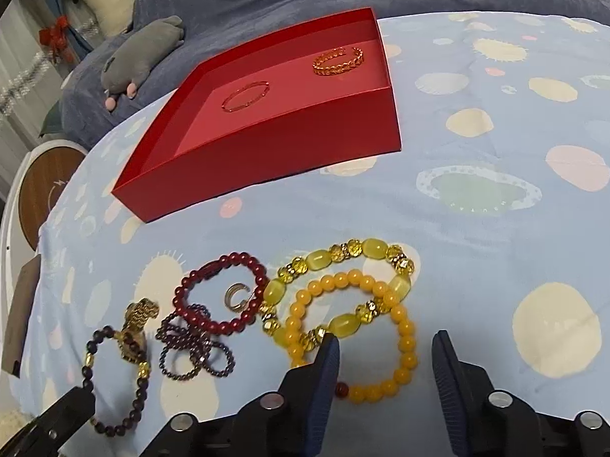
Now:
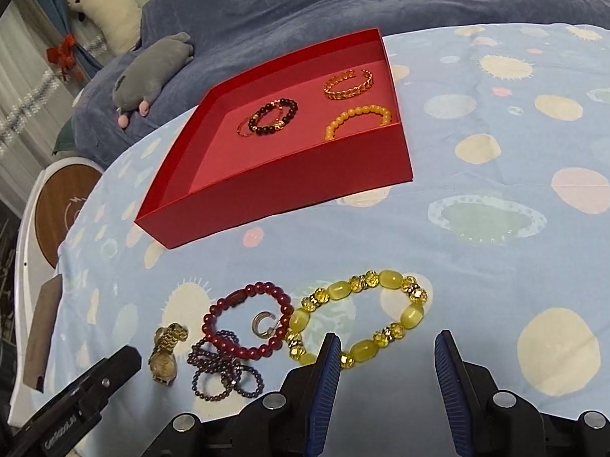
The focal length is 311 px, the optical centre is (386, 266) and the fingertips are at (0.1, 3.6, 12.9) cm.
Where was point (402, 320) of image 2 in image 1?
[387, 293]
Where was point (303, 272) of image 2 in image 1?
[280, 242]
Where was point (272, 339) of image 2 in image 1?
[245, 312]
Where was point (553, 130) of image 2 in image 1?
[547, 109]
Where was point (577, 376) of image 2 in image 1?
[577, 356]
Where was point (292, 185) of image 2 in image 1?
[275, 152]
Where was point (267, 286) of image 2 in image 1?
[242, 257]
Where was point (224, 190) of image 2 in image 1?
[204, 157]
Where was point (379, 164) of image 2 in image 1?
[367, 131]
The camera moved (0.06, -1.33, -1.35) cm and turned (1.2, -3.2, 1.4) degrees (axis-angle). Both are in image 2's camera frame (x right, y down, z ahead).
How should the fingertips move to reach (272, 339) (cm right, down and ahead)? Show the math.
Same point in image 1: (245, 312)
Lens distortion: too large to triangulate
Depth by eye: about 17.2 cm
Right of the camera: about -6.8 cm
Down from the camera: about 4.3 cm
From the fingertips = (right, down, depth) - fingertips = (-6.8, 4.3, 17.2) - (0.1, 3.6, 12.9) = (-6.9, 0.7, 4.3) cm
Between the fingers? no
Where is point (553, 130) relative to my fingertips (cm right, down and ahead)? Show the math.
Same point in image 1: (547, 109)
Lens distortion: too large to triangulate
Depth by eye: about 21.3 cm
Right of the camera: about 13.8 cm
Down from the camera: about -11.3 cm
From the fingertips = (right, down, depth) - fingertips = (13.8, -11.3, 21.3) - (0.1, 3.6, 12.9) = (13.7, -14.9, 8.4) cm
Between the fingers? no
